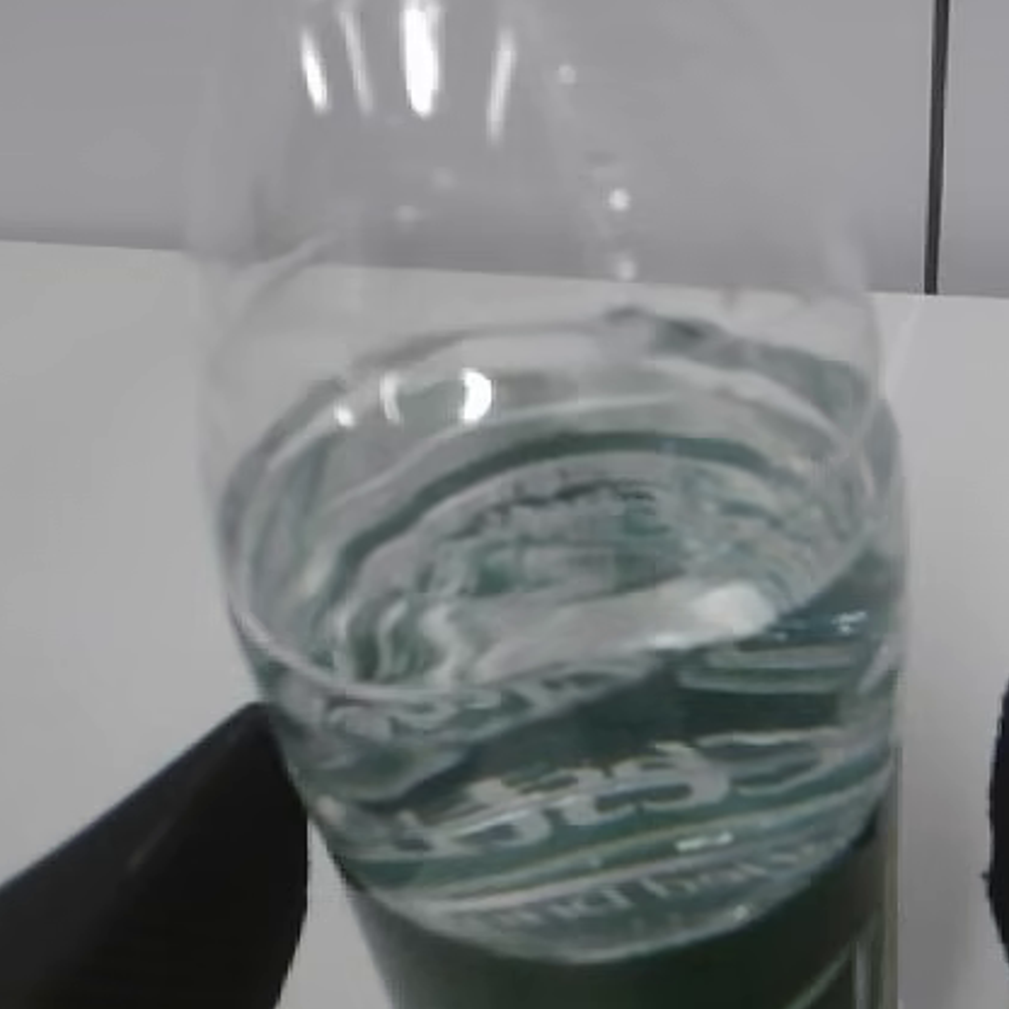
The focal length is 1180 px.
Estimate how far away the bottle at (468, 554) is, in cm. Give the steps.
Actual span ~ 15.8 cm
Edge pixels: (221, 554), (901, 554)
Span in pixels = 901 - 221 = 680 px
Distance from the camera = focal length * actual span / span in pixels = 1180 * 15.8 / 680 = 27.4 cm
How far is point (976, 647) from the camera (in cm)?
23.3
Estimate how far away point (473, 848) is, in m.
0.10
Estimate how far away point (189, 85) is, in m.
0.40
